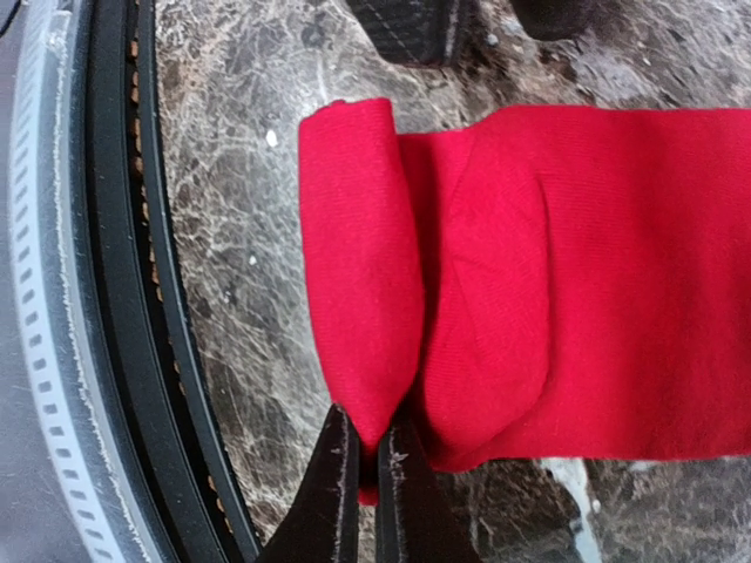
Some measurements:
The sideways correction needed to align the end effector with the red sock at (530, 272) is 0.031 m right.
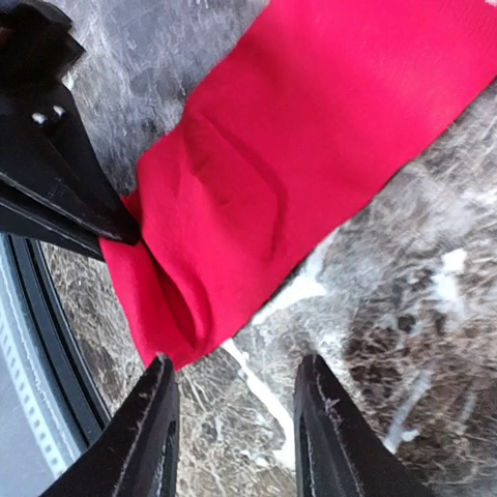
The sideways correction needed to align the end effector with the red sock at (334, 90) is 0.029 m right.
